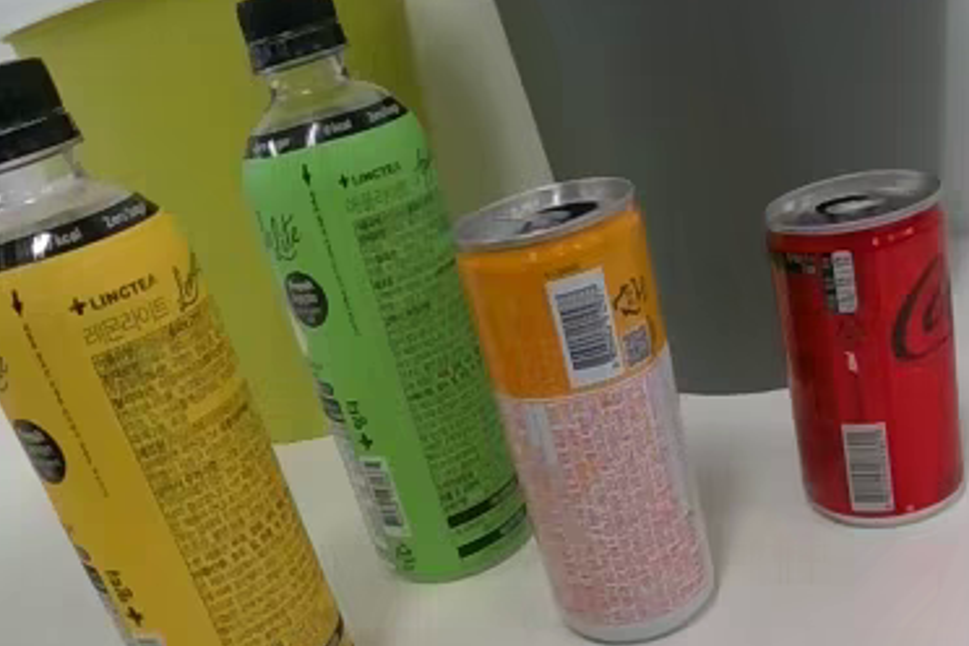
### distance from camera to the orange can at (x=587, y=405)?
27.9 centimeters

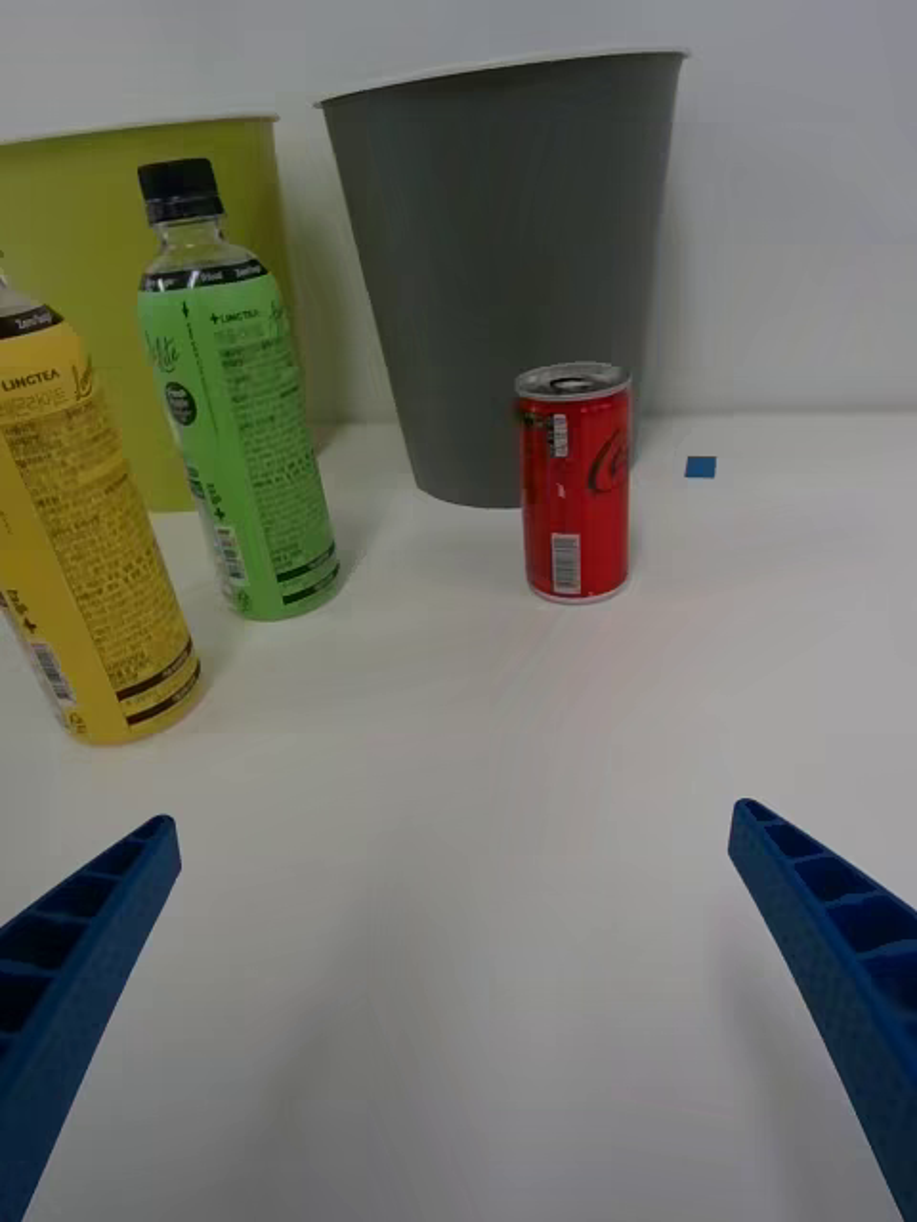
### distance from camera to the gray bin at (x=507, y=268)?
38.8 centimeters

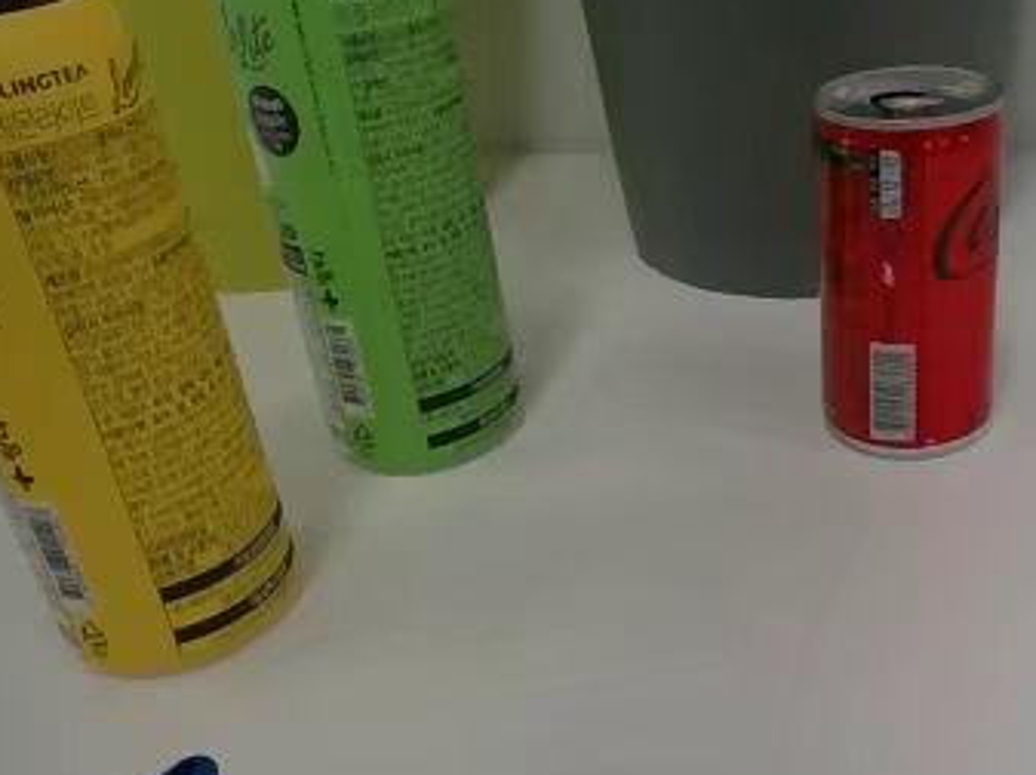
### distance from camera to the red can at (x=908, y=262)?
32.8 centimeters

